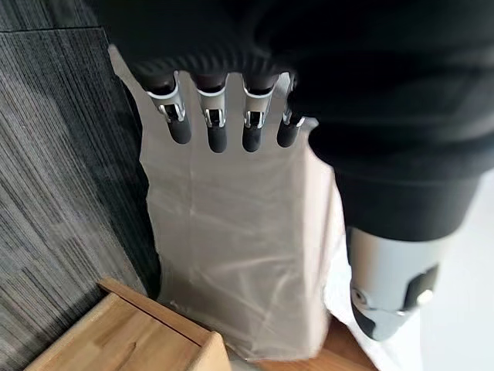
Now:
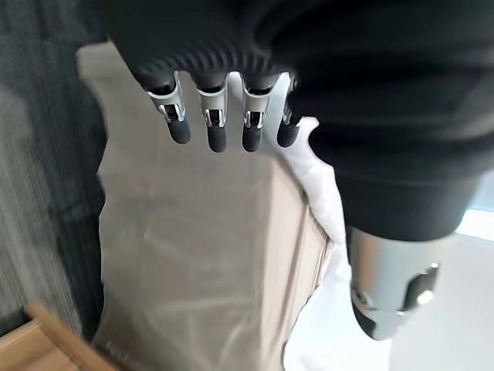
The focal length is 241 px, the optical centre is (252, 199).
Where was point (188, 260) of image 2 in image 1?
[234, 228]
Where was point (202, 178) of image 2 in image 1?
[239, 155]
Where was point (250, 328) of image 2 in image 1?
[295, 276]
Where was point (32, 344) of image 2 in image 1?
[114, 309]
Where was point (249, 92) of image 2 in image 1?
on the gripper
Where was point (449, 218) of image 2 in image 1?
on the gripper
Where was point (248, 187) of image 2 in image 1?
[284, 159]
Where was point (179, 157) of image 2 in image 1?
hidden
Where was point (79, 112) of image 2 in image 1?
[102, 101]
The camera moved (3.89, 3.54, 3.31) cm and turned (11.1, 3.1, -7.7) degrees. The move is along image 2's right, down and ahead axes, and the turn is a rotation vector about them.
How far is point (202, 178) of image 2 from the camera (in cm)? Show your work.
Same point in image 1: (239, 155)
Lens distortion: small
With the camera's turn undone = (239, 155) rotated by (-11.1, -3.1, 7.7) degrees = (229, 200)
Disparity in x = 229 - 202 = 27 px
Pixels from centre = 229 - 252 = -23 px
Depth = (focal length * move right - pixels from centre * move ahead) / disparity = (241 * 3.89 - (-23) * 3.31) / 27 = (937.49 - (-76.13)) / 27 = 1013.62 / 27 = 37.5 cm
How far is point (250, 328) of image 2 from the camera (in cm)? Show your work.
Same point in image 1: (295, 276)
Lens distortion: small
With the camera's turn undone = (295, 276) rotated by (-11.1, -3.1, 7.7) degrees = (270, 335)
Disparity in x = 270 - 250 = 20 px
Pixels from centre = 270 - 252 = 18 px
Depth = (focal length * move right - pixels from centre * move ahead) / disparity = (241 * 3.89 - 18 * 3.31) / 20 = (937.49 - 59.58) / 20 = 877.91 / 20 = 43.9 cm
